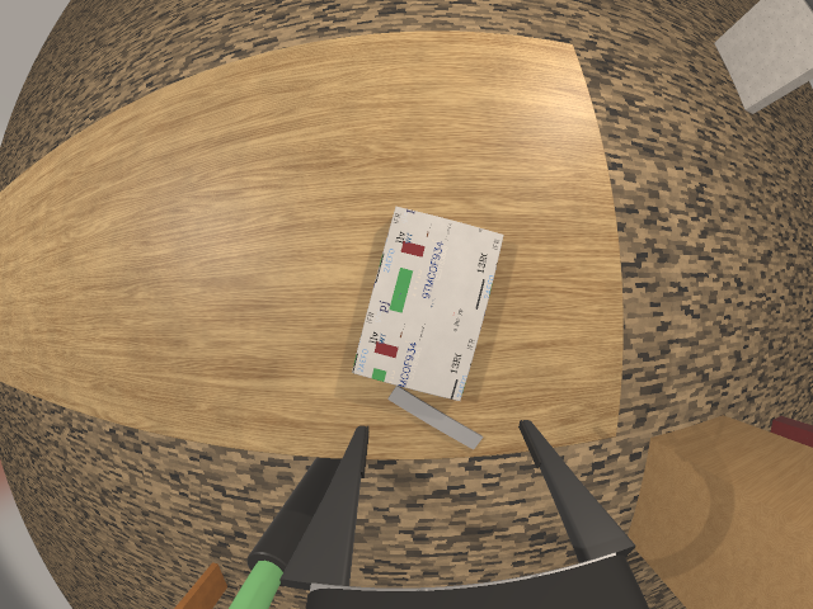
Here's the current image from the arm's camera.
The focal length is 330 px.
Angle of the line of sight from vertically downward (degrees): 2
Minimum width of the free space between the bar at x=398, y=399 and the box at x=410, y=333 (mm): 6
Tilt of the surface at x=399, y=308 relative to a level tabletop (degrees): 0
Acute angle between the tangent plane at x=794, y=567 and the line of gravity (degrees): 0
